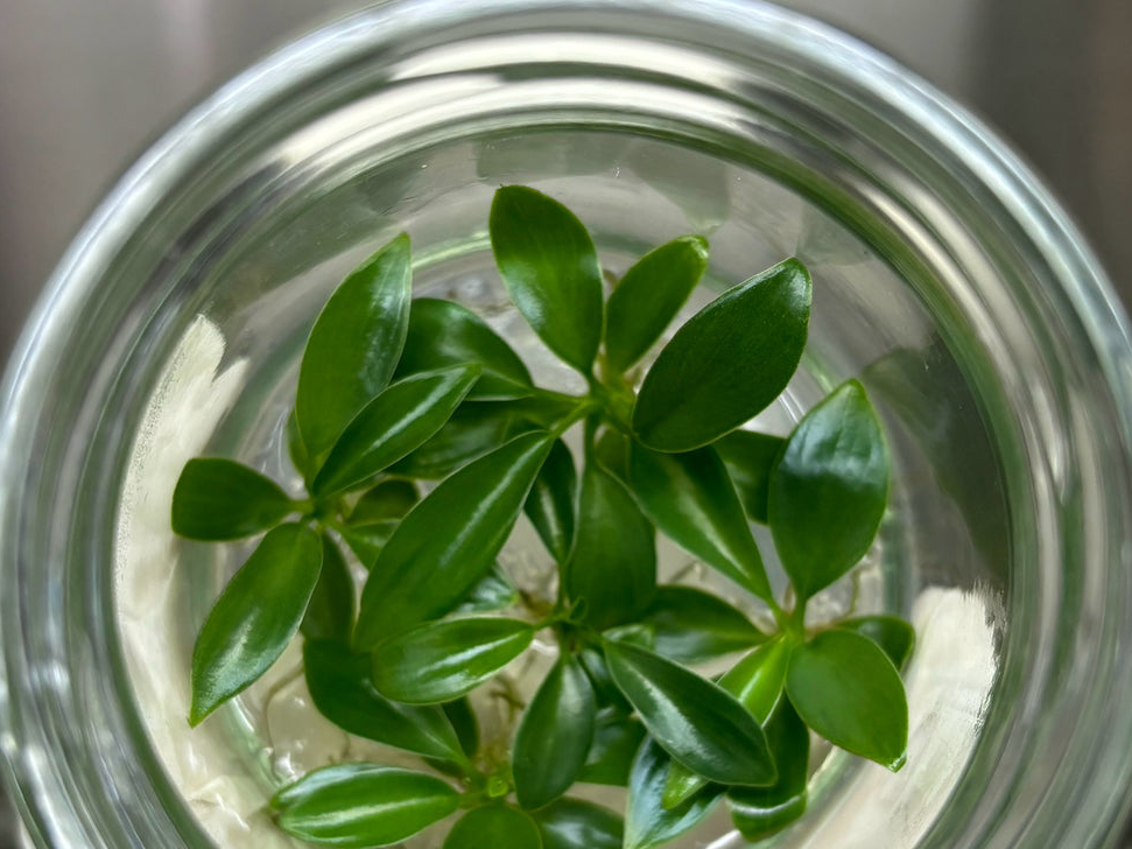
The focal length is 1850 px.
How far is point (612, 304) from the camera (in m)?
0.14
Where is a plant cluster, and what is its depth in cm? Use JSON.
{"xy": [609, 618], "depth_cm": 13.9}
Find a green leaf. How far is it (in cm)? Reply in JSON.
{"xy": [353, 345], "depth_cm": 13.2}
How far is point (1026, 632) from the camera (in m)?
0.14
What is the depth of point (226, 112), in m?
0.13
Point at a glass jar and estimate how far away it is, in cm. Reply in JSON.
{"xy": [956, 554], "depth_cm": 15.1}
